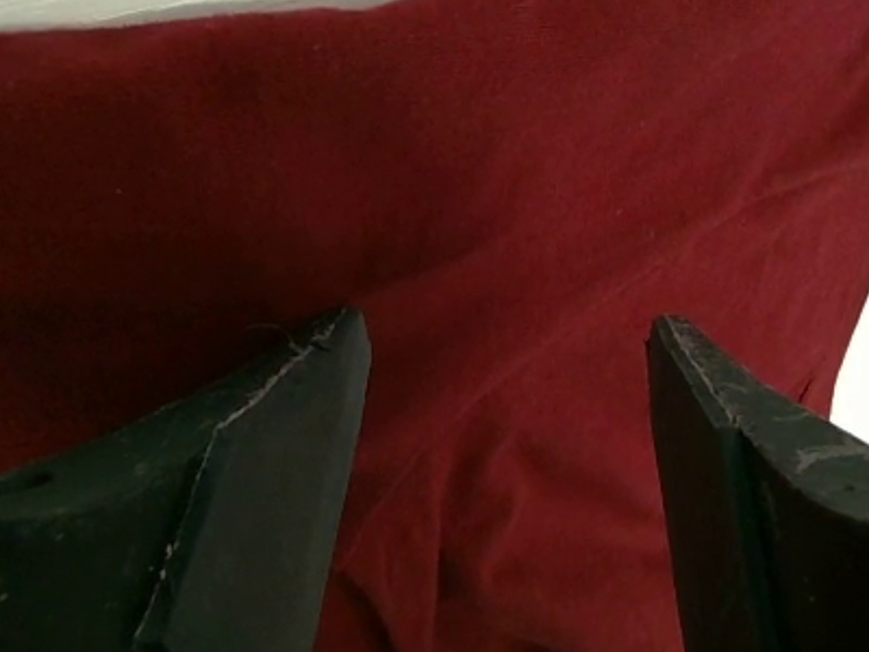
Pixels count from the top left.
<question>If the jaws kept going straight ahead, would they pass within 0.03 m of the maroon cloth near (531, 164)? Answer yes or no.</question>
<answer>Yes</answer>
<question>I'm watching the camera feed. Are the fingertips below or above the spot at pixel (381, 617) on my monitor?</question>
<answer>Above</answer>
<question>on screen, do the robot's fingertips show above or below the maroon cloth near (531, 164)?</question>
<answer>Below</answer>
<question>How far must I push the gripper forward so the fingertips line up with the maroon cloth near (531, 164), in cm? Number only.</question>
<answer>3.0</answer>
